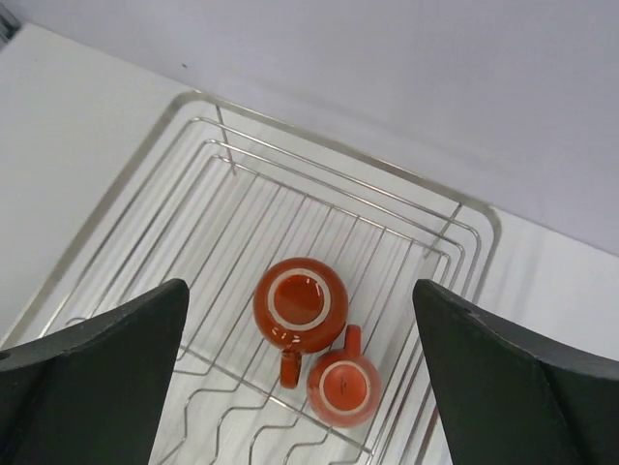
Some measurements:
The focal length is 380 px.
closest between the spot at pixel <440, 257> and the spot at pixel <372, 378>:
the spot at pixel <372, 378>
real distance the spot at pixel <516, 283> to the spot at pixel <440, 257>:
80 mm
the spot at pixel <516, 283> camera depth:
381 mm
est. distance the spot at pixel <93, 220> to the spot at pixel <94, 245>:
121 mm
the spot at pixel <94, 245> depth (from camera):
421 mm
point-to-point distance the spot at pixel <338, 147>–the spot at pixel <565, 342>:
286 mm
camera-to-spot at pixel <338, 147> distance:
337 mm
